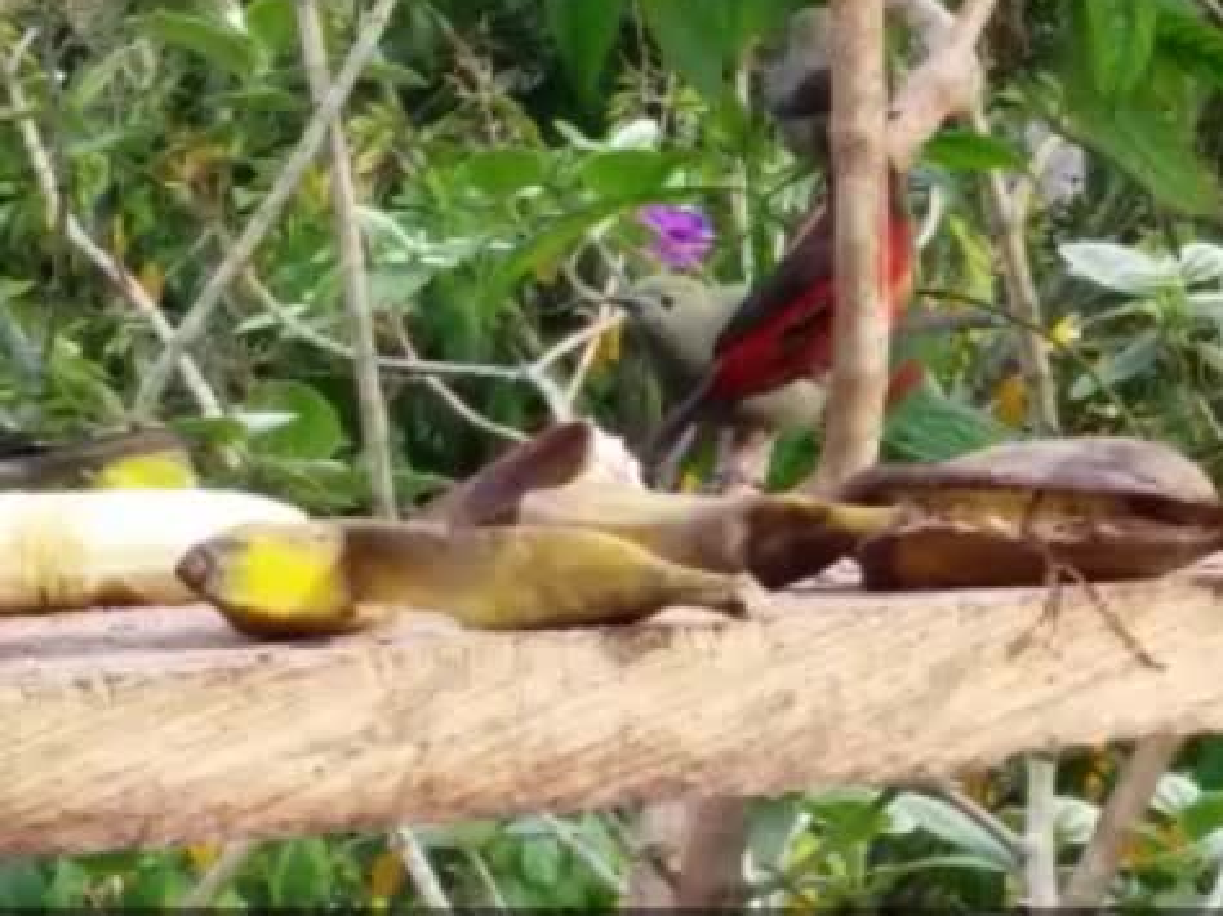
> Identify the one closer to the camera: the thin twig at pixel (1020, 292) or the broad green leaf at pixel (1146, 153).
the broad green leaf
> What would you say the width of the bird perched on branch at pixel (788, 321) is?
0.04 m
> What is the Euclidean distance between the thin twig at pixel (1020, 292) and the broad green leaf at pixel (1146, 153)?
0.34 m
